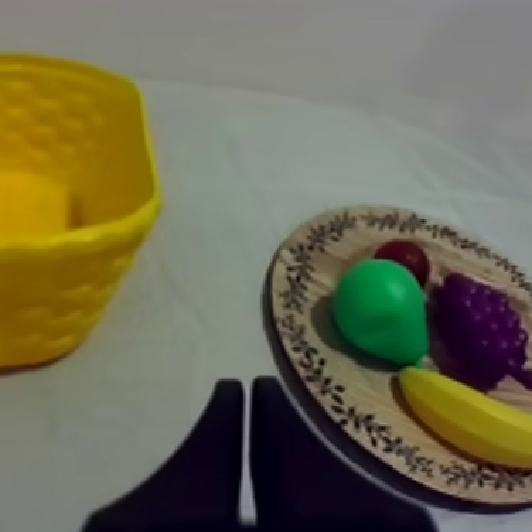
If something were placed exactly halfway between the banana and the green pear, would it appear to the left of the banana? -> yes
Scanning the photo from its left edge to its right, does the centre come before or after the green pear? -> before
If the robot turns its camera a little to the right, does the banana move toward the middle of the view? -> yes
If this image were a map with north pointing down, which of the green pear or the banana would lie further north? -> the banana
